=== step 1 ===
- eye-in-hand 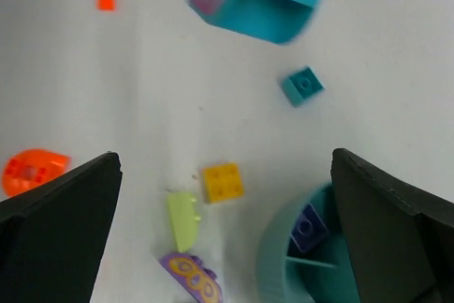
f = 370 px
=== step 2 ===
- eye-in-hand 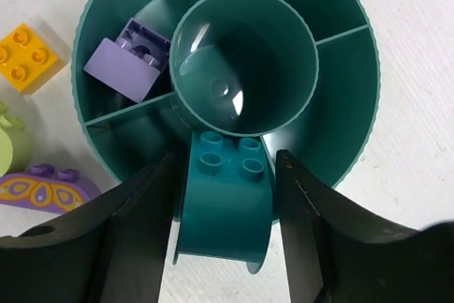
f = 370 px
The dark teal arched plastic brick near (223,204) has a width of 3 cm.
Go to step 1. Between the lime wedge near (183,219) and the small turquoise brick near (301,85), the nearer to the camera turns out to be the lime wedge.
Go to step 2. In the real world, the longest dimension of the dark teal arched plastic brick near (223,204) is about 5 cm.
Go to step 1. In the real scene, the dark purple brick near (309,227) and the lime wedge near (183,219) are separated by 11 cm, point to point.
